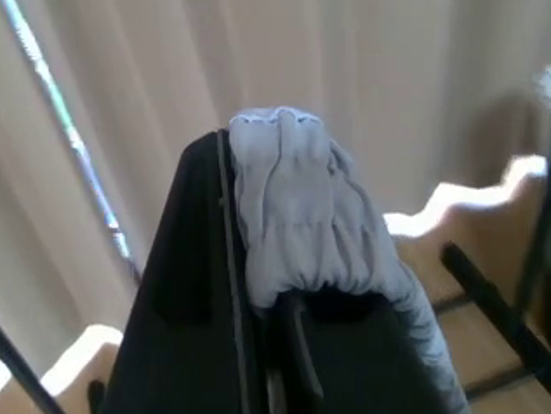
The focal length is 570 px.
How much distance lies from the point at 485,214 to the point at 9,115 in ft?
3.031

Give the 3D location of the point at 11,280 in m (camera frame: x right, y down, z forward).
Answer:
(-0.449, 0.126, 0.916)

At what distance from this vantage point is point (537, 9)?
925 mm

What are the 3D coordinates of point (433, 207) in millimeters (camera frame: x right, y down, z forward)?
(309, -1, 1182)

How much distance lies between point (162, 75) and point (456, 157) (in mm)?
601

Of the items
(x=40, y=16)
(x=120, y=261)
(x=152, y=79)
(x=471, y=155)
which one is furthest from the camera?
(x=471, y=155)

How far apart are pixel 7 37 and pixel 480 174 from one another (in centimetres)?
91.4

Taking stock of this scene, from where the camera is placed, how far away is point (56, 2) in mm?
639

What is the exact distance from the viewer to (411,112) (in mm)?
980

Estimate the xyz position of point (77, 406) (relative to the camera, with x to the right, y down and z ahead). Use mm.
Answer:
(-374, 375, 1042)

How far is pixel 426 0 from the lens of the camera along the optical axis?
84.0cm

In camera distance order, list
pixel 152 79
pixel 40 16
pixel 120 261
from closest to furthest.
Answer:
pixel 40 16, pixel 152 79, pixel 120 261

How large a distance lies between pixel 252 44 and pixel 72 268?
19.82 inches

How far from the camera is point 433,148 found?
1058 mm

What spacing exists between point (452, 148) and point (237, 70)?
18.21 inches

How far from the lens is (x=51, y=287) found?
99.2cm

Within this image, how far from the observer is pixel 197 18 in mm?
722

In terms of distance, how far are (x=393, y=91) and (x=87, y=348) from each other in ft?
2.480

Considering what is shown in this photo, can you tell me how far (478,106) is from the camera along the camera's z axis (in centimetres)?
103.3

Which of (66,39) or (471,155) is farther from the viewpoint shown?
(471,155)

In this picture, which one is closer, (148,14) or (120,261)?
(148,14)

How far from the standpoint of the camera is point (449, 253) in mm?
1155

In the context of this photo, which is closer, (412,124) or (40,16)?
(40,16)
